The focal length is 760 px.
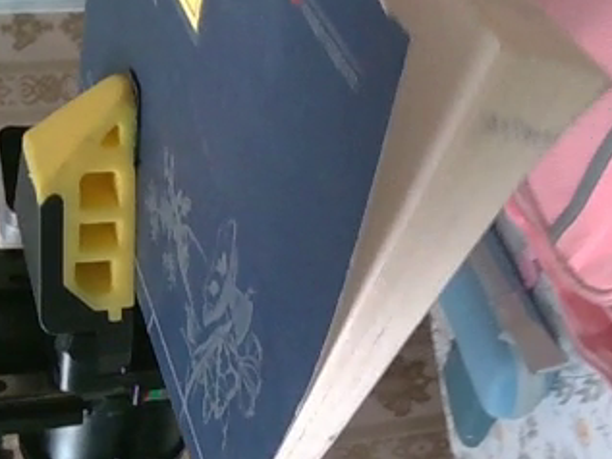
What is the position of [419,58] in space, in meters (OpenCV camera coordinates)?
(0.014, -0.021, 0.094)

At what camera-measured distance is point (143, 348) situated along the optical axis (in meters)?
0.231

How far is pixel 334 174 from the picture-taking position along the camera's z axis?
113mm

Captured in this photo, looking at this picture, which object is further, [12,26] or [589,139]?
[12,26]

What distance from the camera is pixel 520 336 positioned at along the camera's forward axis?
46.8 cm

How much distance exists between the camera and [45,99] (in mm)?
817

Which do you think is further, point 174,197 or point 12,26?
point 12,26

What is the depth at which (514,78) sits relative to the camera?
0.283ft

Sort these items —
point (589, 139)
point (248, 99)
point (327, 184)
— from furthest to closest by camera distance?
point (589, 139) → point (248, 99) → point (327, 184)

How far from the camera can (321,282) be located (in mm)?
119

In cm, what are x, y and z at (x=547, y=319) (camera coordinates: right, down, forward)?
(16.0, 5.9, 48.4)

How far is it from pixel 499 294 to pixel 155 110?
352 millimetres

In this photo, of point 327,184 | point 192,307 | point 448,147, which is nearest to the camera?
point 448,147

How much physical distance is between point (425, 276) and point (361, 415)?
701 mm

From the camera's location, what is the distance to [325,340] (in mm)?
120

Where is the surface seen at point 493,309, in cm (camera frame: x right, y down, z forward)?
(12.5, 5.3, 49.1)

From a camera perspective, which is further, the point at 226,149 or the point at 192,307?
the point at 192,307

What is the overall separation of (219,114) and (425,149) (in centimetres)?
7.1

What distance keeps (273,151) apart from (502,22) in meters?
0.054

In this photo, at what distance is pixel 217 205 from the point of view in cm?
16.0

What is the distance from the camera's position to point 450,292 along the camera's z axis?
1.729 ft

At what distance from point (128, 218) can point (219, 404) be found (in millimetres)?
73

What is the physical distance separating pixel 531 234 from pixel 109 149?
0.238 meters
